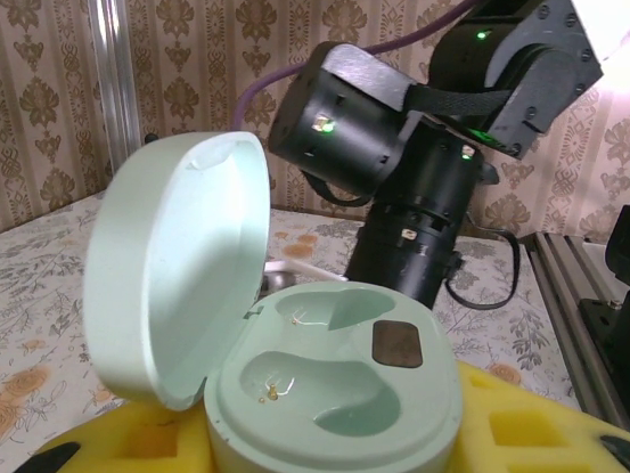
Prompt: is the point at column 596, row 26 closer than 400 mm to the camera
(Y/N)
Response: Y.

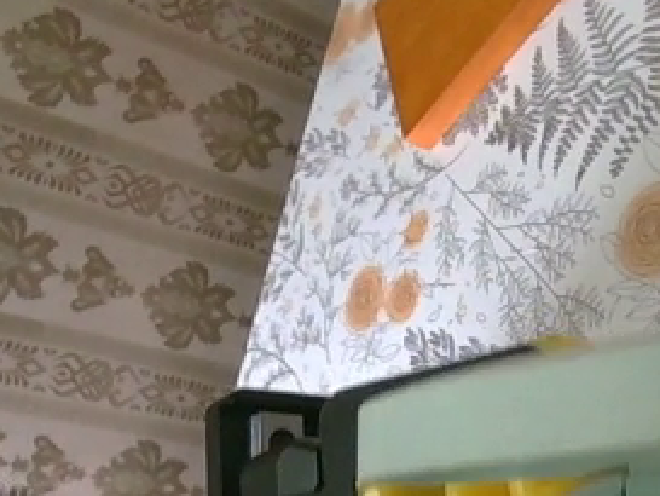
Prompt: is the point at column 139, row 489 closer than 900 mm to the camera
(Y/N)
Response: Y.

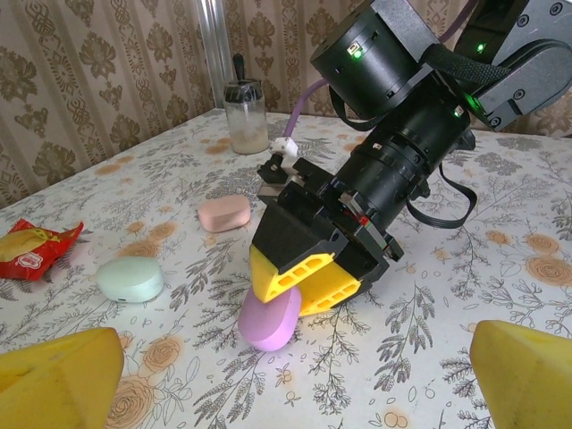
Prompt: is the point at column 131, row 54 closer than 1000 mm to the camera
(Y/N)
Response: Y.

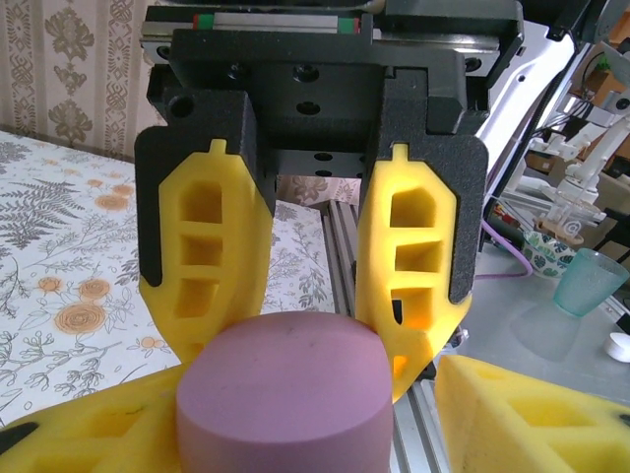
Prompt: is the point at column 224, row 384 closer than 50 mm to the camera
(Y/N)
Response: N.

